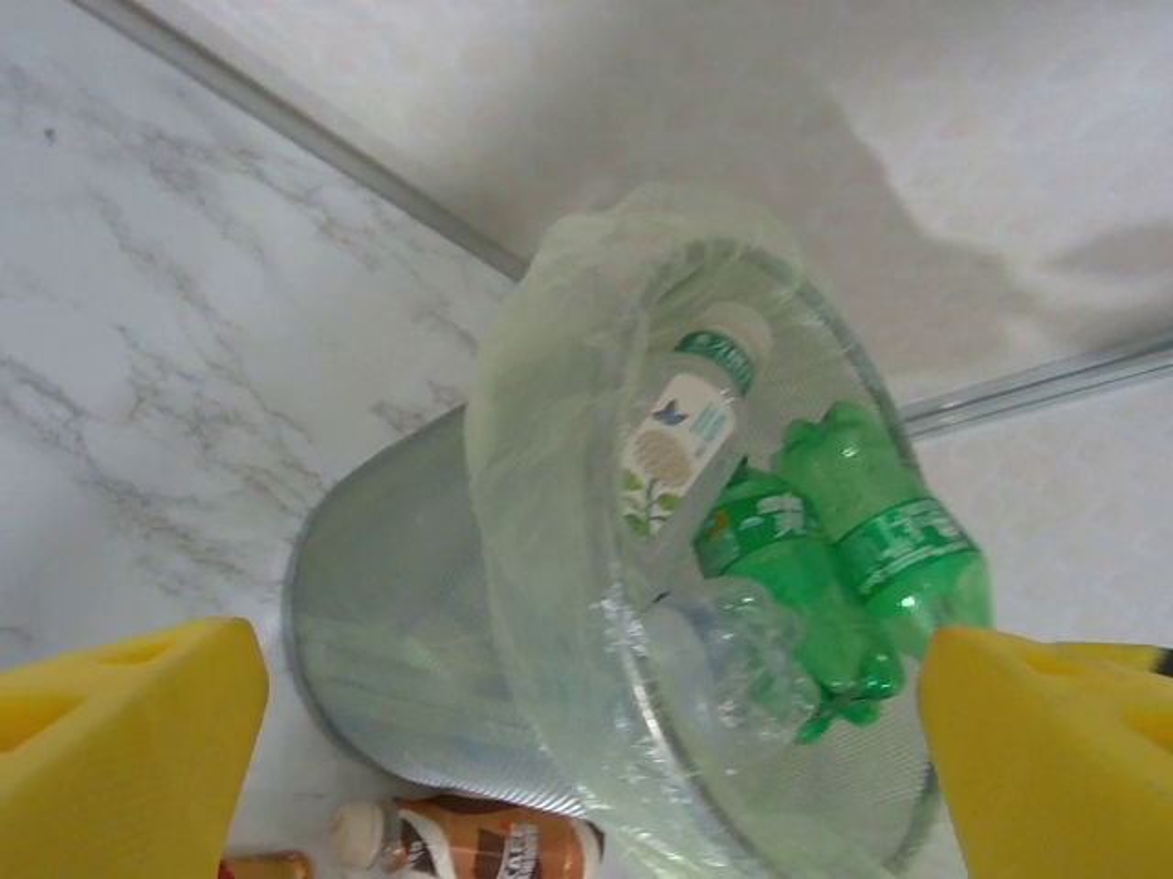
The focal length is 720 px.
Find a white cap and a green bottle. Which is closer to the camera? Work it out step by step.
White cap: pixel (360, 823), depth: about 37.9 cm
Green bottle: pixel (919, 575), depth: about 31.3 cm
Comparison: 31.3 < 37.9
Closer: green bottle
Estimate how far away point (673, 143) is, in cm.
52.2
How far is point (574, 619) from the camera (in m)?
0.211
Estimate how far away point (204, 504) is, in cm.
39.6
